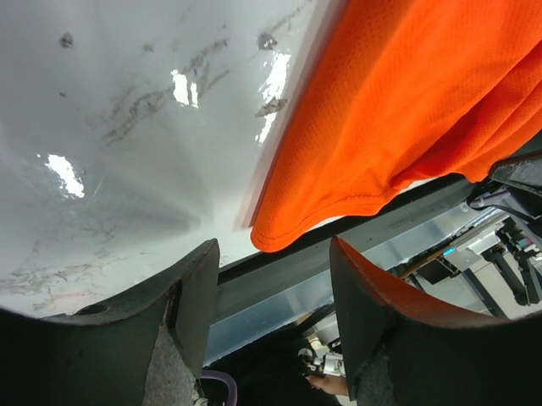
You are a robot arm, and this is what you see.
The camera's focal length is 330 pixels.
forward gap from the gripper tips along the gripper's axis to the orange cloth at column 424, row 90: 4.3 cm
the orange cloth left/right of gripper: right
